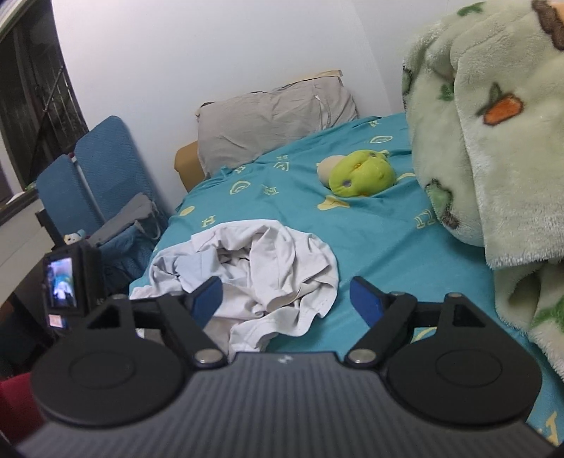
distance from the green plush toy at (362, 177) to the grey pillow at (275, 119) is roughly 641 mm
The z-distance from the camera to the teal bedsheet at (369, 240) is 388 mm.
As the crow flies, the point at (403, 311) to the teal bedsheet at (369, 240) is 324 mm.
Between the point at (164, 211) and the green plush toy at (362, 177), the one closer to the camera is the green plush toy at (362, 177).
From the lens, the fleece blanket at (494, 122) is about 183 mm away.
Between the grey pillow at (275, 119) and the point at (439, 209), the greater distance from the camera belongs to the grey pillow at (275, 119).
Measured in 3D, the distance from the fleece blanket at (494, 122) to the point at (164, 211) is 1495 mm.
